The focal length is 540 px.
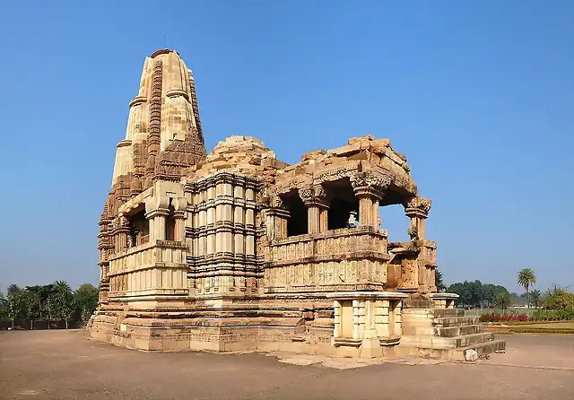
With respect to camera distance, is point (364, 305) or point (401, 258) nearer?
point (364, 305)

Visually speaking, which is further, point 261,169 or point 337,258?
point 261,169

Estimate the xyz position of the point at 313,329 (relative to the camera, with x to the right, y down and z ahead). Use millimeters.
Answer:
(799, 3913, 16297)

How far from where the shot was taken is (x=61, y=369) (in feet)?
46.4

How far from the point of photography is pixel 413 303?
16.6m

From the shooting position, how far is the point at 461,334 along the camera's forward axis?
15.9 metres

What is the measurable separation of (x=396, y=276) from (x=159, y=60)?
17.0 m

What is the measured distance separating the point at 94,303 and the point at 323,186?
42515 millimetres

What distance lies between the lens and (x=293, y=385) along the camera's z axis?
10.9m

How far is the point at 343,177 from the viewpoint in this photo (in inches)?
671

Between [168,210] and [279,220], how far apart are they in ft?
13.5

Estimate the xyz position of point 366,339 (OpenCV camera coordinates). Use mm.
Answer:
(2119, 3723, 14406)

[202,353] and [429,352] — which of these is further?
[202,353]

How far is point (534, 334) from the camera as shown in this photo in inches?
1017

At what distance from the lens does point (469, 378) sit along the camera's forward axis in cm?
1123

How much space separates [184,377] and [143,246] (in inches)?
340

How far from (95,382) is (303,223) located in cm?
1310

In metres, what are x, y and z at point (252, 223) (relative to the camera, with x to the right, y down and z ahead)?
(-1.26, 0.87, 19.67)

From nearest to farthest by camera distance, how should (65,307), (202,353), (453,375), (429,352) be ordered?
1. (453,375)
2. (429,352)
3. (202,353)
4. (65,307)

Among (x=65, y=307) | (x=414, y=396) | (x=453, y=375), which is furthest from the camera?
(x=65, y=307)

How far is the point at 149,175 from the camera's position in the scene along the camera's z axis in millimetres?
26125

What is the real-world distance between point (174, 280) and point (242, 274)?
2446 millimetres

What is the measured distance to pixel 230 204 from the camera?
1903cm
